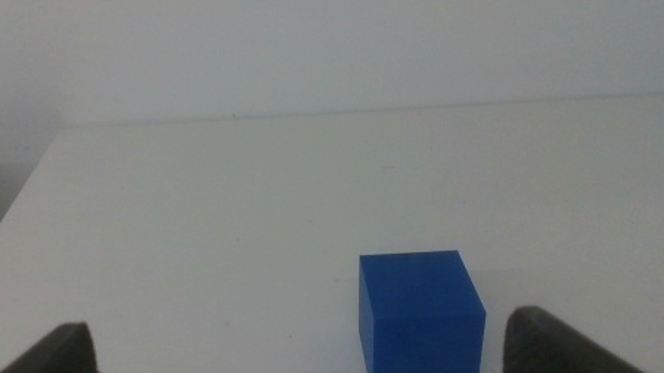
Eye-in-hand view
pixel (343, 148) z-depth: 57 centimetres
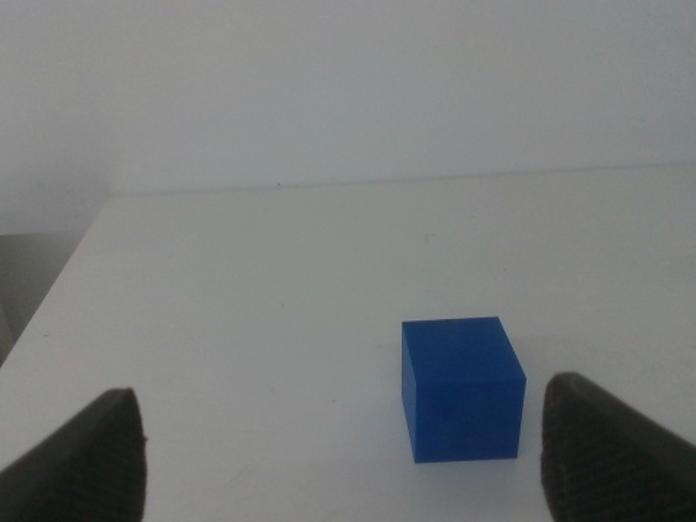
pixel (618, 212) z-depth: 55 centimetres
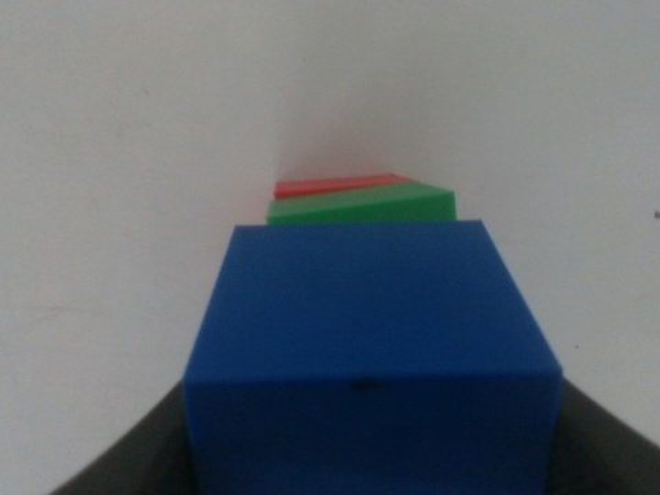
pixel (458, 24) z-depth: 25 centimetres
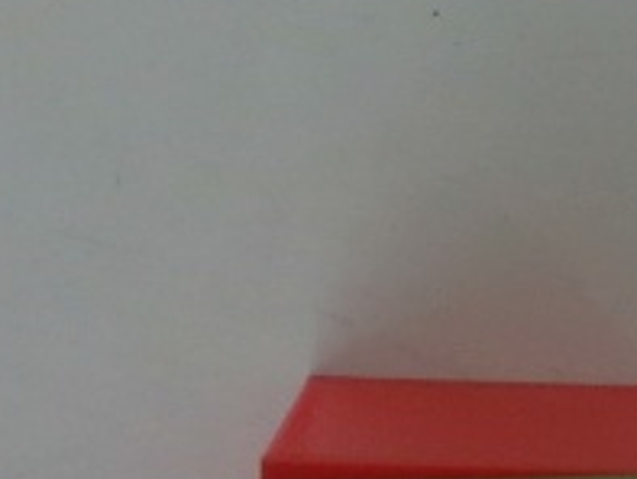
pixel (8, 14) z-depth: 20 centimetres
